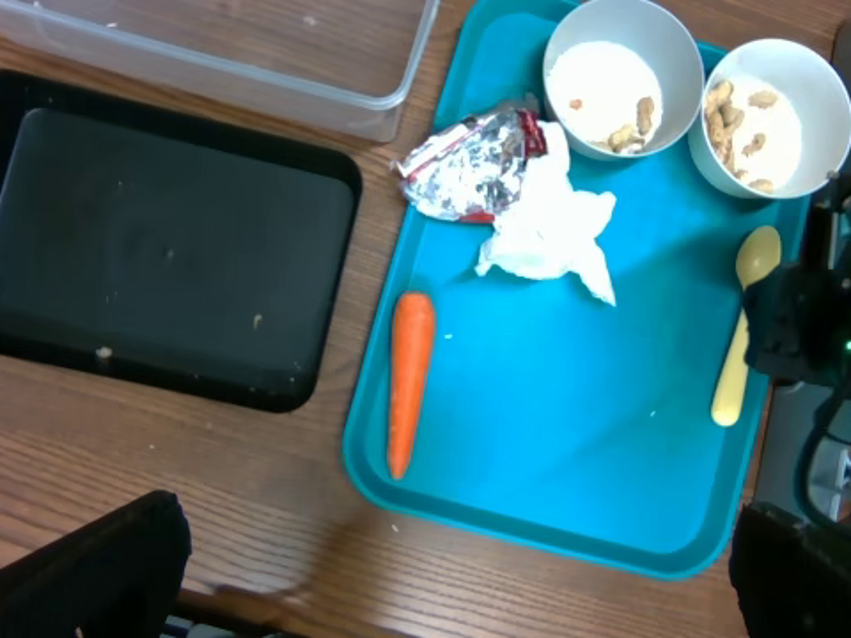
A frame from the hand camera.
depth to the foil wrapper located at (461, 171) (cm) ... 41.4
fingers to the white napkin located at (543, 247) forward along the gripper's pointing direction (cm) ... 32.5
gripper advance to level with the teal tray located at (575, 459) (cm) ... 27.9
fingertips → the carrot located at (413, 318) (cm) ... 31.7
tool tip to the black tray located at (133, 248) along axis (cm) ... 32.8
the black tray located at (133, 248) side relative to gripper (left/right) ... left
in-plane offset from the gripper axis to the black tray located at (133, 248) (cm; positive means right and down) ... [-23.9, 6.5]
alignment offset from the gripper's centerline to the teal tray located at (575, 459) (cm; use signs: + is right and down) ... [8.8, 21.7]
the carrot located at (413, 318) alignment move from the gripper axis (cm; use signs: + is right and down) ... [-3.3, 10.6]
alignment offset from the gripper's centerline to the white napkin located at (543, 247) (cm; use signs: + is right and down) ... [5.9, 6.3]
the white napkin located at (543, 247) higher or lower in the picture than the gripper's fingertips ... higher
